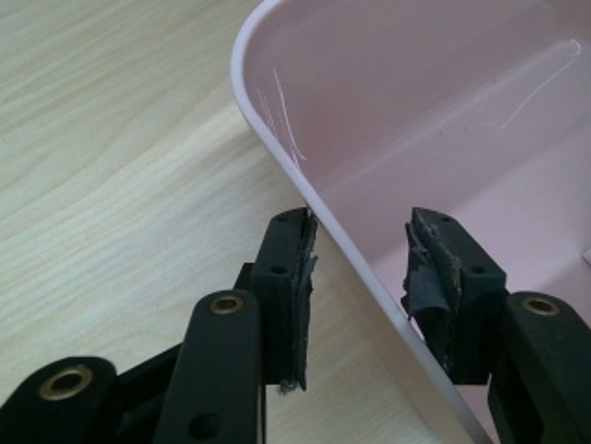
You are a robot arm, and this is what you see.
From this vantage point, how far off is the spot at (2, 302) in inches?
8.6 inches.
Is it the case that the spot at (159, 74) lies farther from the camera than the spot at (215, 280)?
Yep.
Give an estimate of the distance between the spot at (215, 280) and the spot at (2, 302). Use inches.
4.4 inches.
